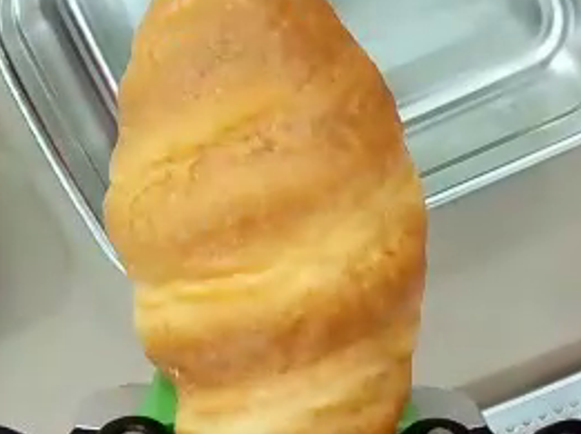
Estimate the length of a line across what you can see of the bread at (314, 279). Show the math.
Actual size ~ 4.0 cm
Edge pixels: (132, 279), (424, 279)
Size in the image = 424 - 132 = 292 px
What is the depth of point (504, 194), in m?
0.31
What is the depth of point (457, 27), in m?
0.28
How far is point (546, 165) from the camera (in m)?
0.30
